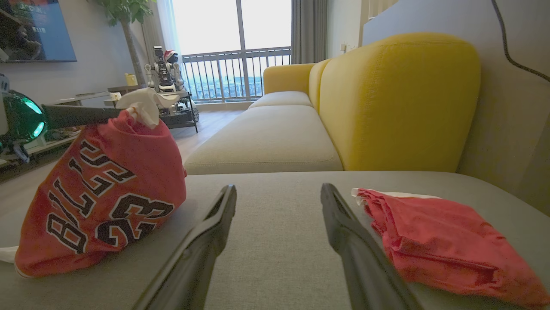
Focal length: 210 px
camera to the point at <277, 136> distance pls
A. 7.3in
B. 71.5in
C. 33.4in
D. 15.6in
C
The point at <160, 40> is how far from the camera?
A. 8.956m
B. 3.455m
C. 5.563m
B
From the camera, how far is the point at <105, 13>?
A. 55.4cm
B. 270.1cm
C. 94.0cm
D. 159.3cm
B
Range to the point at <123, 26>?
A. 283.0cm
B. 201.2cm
A
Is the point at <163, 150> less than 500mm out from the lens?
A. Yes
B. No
A
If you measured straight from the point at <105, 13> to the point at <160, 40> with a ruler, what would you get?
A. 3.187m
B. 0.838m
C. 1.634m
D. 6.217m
B
